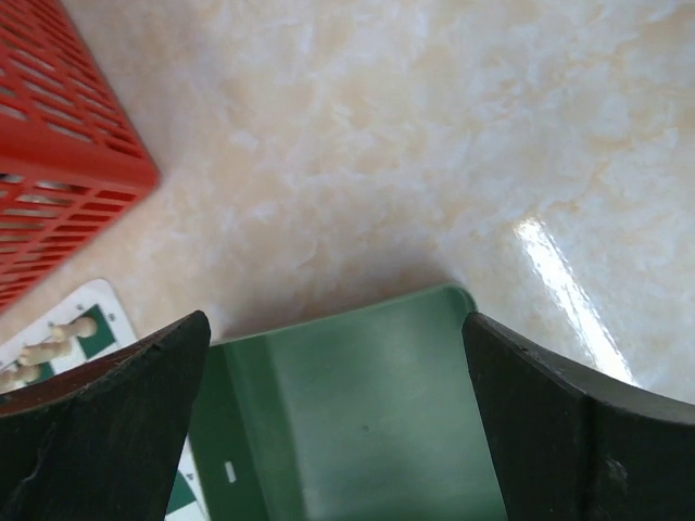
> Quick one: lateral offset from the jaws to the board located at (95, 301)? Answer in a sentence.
I need to move sideways to line up with the board, and the move is 21 centimeters left.
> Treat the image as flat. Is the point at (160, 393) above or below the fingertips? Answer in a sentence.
The point at (160, 393) appears below the fingertips in the image.
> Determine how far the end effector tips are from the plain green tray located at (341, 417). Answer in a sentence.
The plain green tray sits 19 centimeters from the gripper's fingertips.
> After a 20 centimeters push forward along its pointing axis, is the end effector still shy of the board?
No
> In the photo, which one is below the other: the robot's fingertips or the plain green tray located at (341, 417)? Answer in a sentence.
In the photo, the plain green tray located at (341, 417) is below the robot's fingertips.
